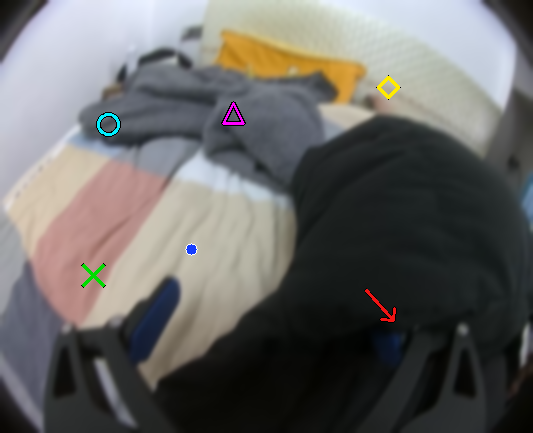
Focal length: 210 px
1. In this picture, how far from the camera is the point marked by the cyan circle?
The camera is separated from the point marked by the cyan circle by 29.4 cm.
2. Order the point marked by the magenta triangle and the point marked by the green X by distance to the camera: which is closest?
Measured from the camera, the closer of the point marked by the magenta triangle and the point marked by the green X is the point marked by the green X.
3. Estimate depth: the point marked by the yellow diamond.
The camera's distance to the point marked by the yellow diamond comes out to 64.2 cm.
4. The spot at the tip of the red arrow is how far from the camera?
Looking through the camera, the spot at the tip of the red arrow is about 6.3 cm away.
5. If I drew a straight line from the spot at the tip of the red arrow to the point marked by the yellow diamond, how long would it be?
The real-world distance between the spot at the tip of the red arrow and the point marked by the yellow diamond is approximately 99.5 cm.
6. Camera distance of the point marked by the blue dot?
The camera depth at the point marked by the blue dot is 18.9 cm.
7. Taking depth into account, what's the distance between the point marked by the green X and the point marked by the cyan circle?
Measured in 3D, the distance from the point marked by the green X to the point marked by the cyan circle is 32.7 cm.
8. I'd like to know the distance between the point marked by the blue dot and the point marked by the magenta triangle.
The Euclidean distance from the point marked by the blue dot to the point marked by the magenta triangle measures 19.2 cm.
